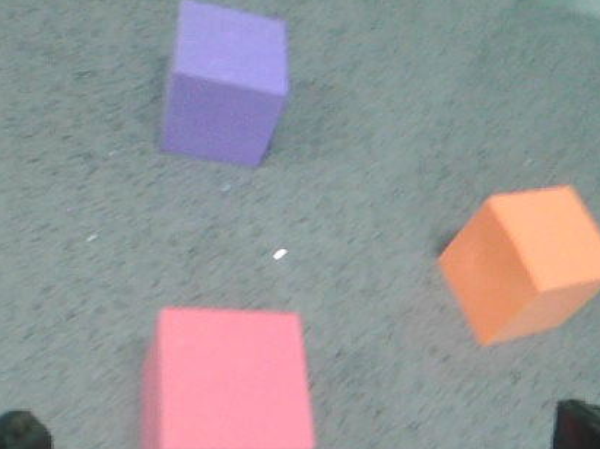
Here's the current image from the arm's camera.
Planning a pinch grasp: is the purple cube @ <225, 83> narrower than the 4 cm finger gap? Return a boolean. False
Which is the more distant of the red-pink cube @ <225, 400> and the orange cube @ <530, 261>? The orange cube.
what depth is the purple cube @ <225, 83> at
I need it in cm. 37.5 cm.
